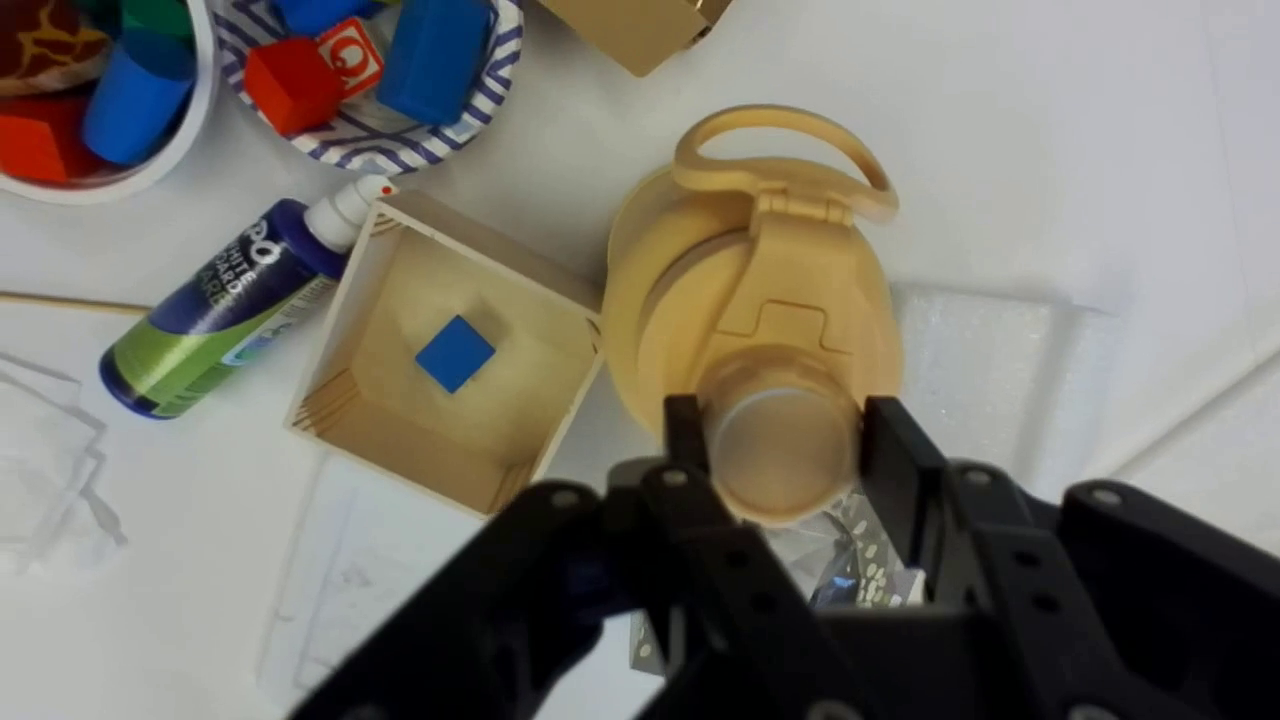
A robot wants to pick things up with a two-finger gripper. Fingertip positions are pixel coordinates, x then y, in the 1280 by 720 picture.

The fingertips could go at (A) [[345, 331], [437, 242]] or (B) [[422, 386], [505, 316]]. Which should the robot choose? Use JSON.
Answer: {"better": "B", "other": "misses"}

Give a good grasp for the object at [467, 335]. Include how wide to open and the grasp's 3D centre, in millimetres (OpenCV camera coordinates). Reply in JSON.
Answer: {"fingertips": [[427, 383], [494, 315]], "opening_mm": 57, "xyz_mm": [-103, -7, 409]}

